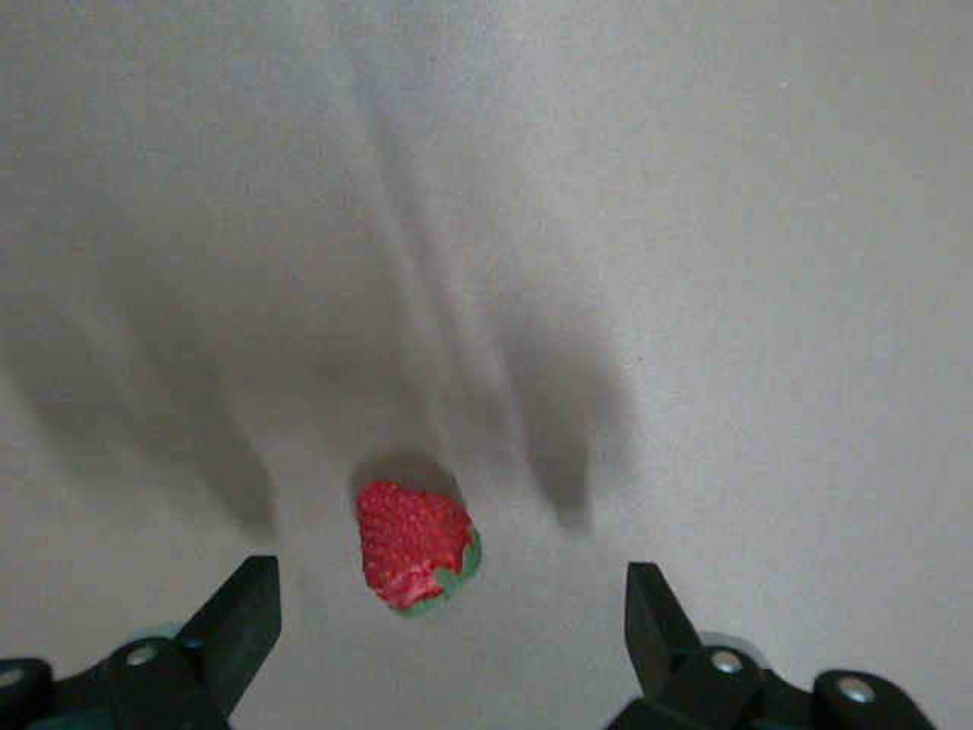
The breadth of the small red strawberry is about 3 centimeters.
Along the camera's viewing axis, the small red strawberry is 15 centimeters out.
